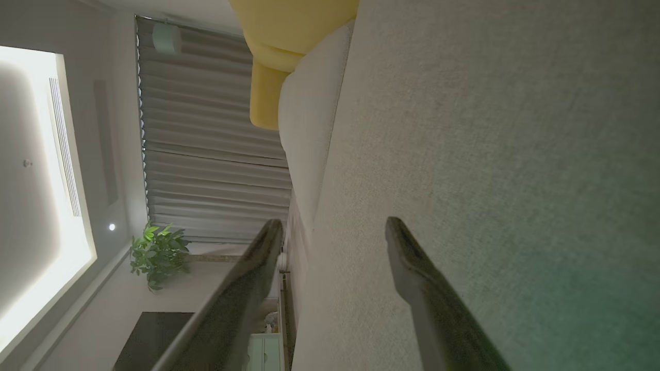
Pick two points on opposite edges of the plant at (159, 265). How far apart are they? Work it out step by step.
Real span ≈ 71.4 cm
Endpoints: (159, 231), (160, 289)
Span in pixels = √((160 − 159)² + (289 − 231)²) = 58 px
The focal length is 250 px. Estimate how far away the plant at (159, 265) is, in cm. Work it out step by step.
Depth = focal length × real span / span in pixels = 250 × 71.4 / 58 = 307.8 cm
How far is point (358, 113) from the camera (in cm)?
26.6
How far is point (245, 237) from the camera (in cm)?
414.7
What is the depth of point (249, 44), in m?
1.58
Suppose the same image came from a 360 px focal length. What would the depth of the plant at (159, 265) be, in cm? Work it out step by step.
Depth = focal length × real span / span in pixels = 360 × 71.4 / 58 = 443.2 cm
